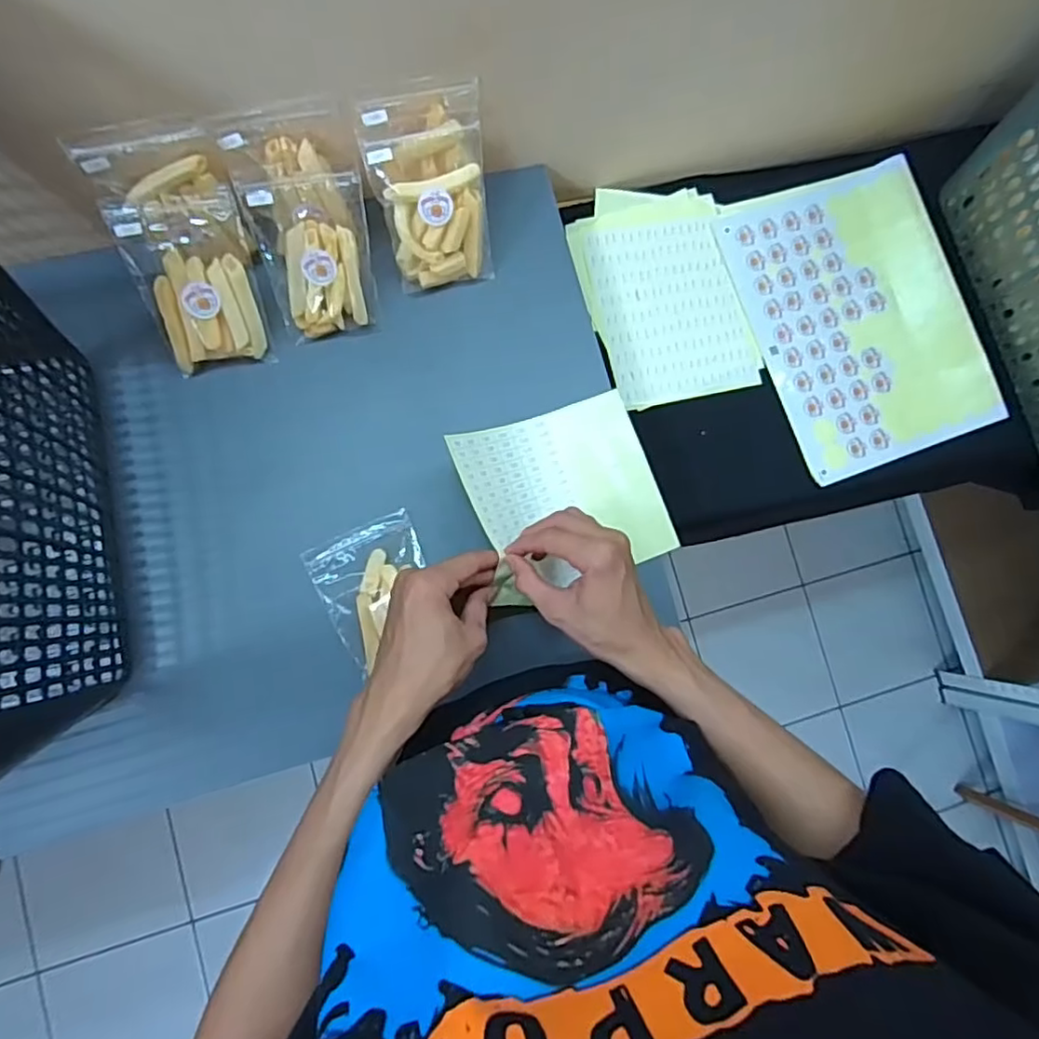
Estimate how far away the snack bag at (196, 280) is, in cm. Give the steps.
Endpoints: (163, 191), (214, 364)
Physical size ≈ 15.4 cm
Size in the image = √((214 - 163)² + (364 - 191)²) = 180 px
Focal length ≈ 630 px
Depth = focal length × physical size / size in the image = 630 × 15.4 / 180 = 53.9 cm
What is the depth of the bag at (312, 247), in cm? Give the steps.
Endpoints: (297, 177), (320, 340)
Physical size ≈ 14.5 cm
Size in the image = √((320 - 297)² + (340 - 177)²) = 165 px
Depth = focal length × physical size / size in the image = 630 × 14.5 / 165 = 55.4 cm
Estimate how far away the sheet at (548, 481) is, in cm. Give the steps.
Endpoints: (478, 522), (648, 462)
Physical size ≈ 16.2 cm
Size in the image = √((648 - 478)² + (522 - 462)²) = 180 px
Depth = focal length × physical size / size in the image = 630 × 16.2 / 180 = 56.7 cm
